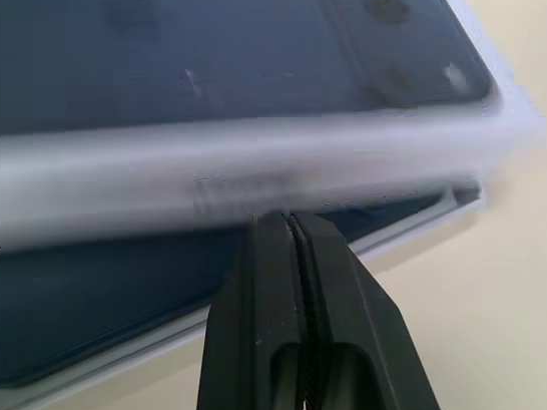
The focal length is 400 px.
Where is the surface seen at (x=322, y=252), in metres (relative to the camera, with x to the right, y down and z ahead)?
(0.009, 0.008, 0.072)

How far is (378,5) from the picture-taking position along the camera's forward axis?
0.383 feet

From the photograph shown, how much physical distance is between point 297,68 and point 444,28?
0.172ft

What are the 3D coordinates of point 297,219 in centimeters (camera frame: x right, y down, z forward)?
(0.5, 0.3, 8.2)

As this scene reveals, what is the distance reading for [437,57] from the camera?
0.375ft

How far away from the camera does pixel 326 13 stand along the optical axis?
0.11 m

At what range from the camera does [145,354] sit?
0.319 ft

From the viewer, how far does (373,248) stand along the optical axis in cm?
11.7

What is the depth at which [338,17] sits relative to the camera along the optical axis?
0.366ft

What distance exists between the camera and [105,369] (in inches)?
3.76

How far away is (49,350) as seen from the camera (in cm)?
9.3

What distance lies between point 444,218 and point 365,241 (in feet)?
0.10

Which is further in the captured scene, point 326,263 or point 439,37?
point 439,37

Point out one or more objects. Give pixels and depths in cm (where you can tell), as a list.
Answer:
- dark phone [138, 303]
- white box [58, 383]: 9.3 cm

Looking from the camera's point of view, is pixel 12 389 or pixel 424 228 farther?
pixel 424 228

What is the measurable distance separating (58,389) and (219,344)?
2.36 inches

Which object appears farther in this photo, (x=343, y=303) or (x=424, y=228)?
(x=424, y=228)

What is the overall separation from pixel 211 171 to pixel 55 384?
6.4 cm
